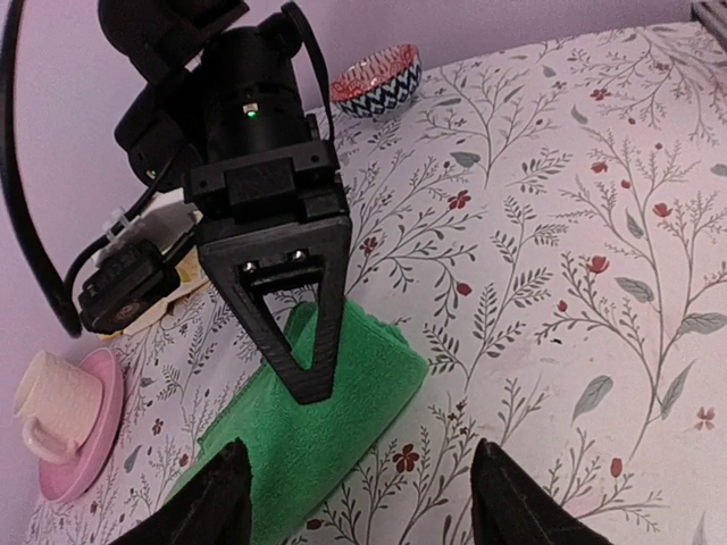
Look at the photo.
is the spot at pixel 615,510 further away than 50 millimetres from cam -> yes
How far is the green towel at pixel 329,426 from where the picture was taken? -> 16.0 centimetres
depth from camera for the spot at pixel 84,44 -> 42.1 centimetres
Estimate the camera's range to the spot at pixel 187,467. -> 24.3 centimetres
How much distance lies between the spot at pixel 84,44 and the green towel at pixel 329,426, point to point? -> 63.6 centimetres
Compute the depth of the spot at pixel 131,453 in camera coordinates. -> 28.6 centimetres
